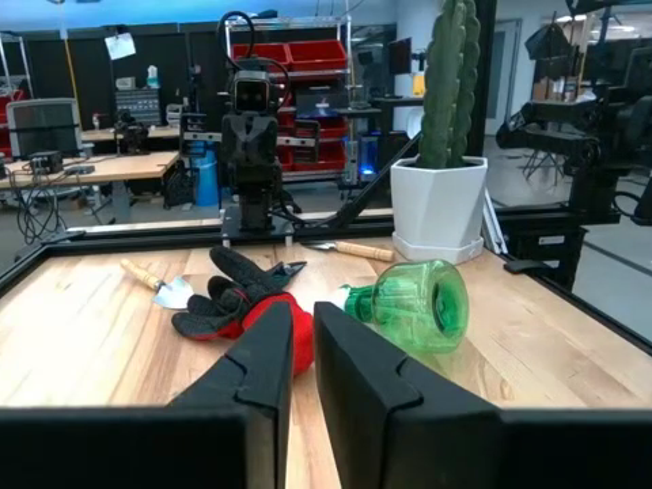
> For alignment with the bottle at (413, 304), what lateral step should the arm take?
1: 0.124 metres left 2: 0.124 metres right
2
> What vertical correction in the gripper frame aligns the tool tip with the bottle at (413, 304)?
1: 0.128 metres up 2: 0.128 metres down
2
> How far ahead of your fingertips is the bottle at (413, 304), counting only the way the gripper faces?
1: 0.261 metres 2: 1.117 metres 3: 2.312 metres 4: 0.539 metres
1
